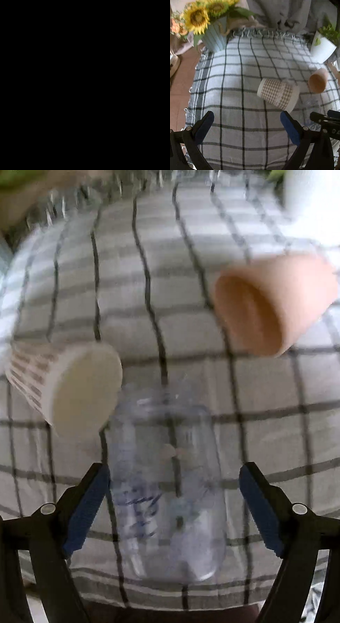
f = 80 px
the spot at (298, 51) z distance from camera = 14 in
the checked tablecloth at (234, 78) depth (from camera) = 10 in
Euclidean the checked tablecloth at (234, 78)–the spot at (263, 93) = 4 in
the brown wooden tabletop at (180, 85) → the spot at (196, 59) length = 6 in
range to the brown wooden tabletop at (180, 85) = 9 in
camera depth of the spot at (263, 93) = 7 in
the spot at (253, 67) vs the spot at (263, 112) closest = the spot at (263, 112)
